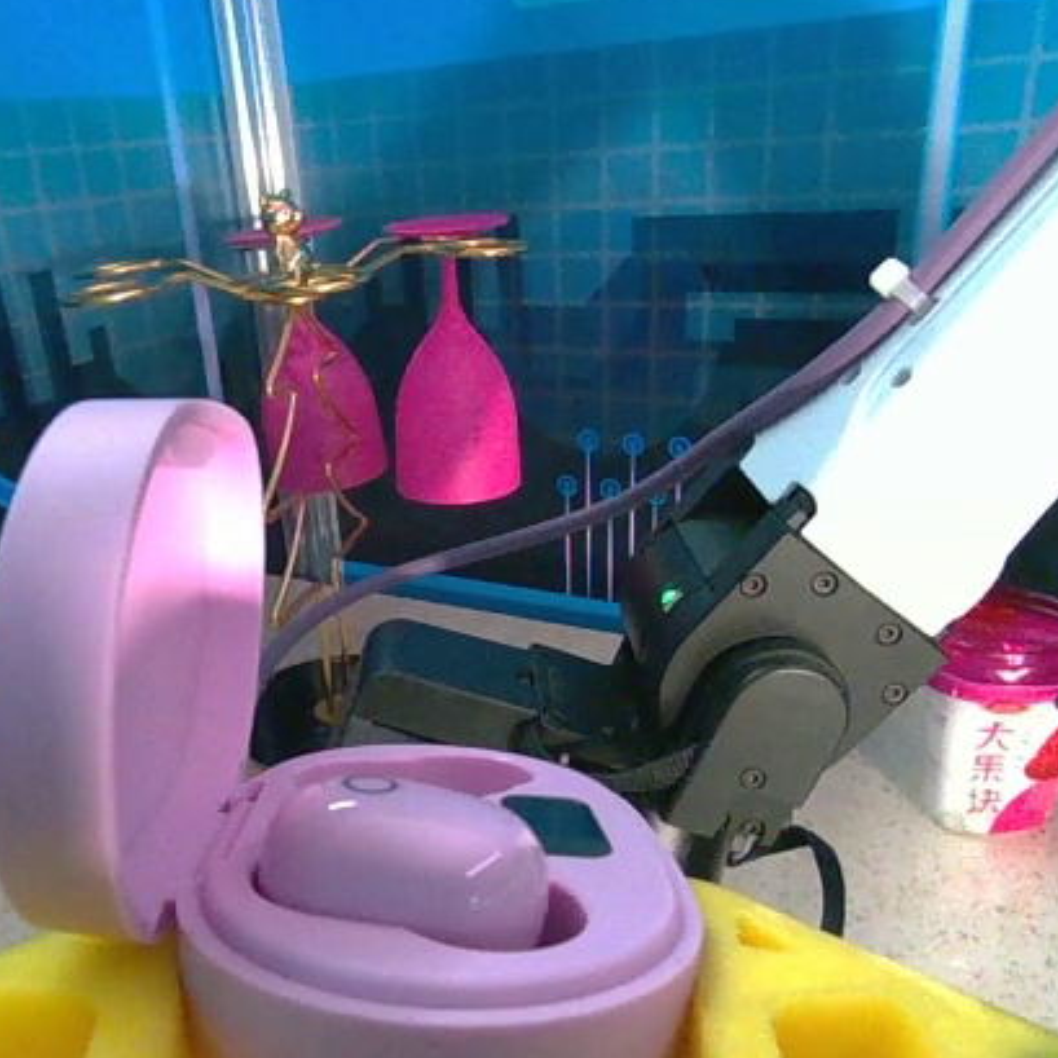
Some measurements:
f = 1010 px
**Suppose a detector swapped the horizontal pixel positions of the seated earbud at <433, 860> and the lid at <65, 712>, with x growing rightward. Would the x-value it gives the lid be too small or too large?**
Too large

**The lid would end up on which side, right or left, if the picture were turned through 180°?**
Right

